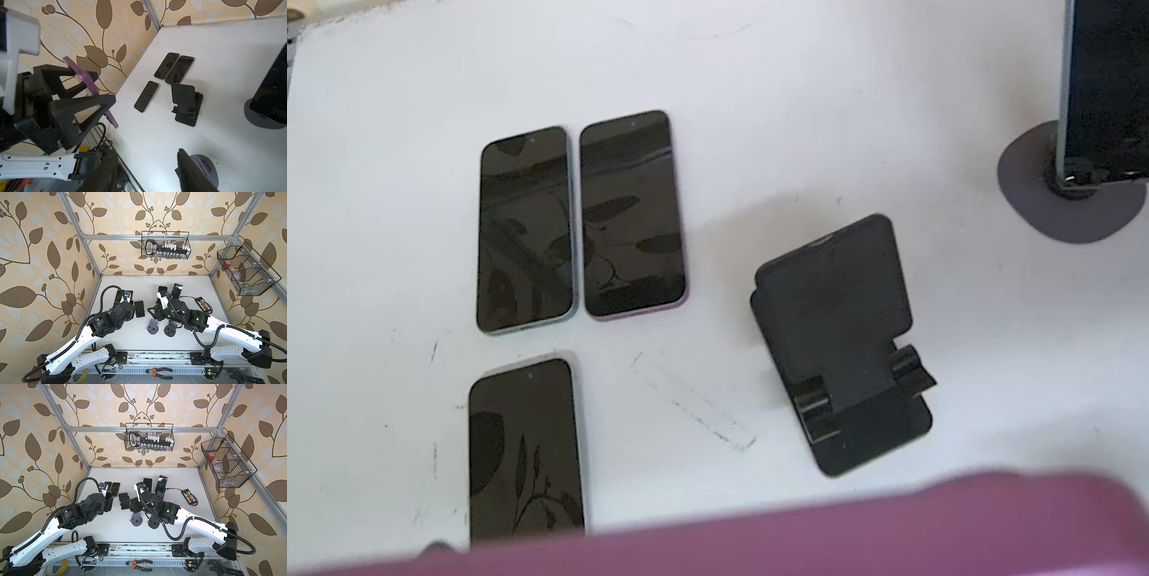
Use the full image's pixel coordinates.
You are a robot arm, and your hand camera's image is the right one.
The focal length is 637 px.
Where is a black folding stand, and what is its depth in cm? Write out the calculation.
Position in the image: (849, 338)
Opposite edges: (780, 377), (913, 320)
Size in pixels = sqrt((913 - 780)^2 + (377 - 320)^2) = 145 px
Physical size ≈ 7.1 cm
Depth = focal length * physical size / size in pixels = 637 * 7.1 / 145 = 31.2 cm
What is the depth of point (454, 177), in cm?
49.7
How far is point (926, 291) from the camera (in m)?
0.40
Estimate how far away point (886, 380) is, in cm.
33.0
